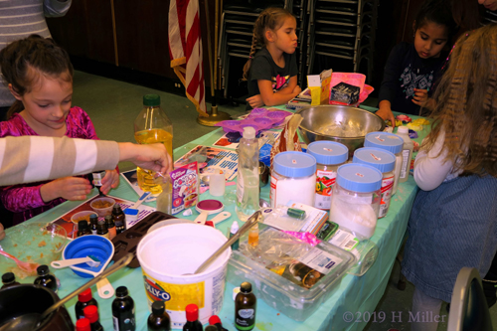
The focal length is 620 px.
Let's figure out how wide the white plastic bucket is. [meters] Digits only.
0.20
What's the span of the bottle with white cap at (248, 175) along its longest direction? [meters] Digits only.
0.23
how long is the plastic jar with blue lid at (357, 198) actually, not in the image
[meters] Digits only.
0.17
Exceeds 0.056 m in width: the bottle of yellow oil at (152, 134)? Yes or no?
yes
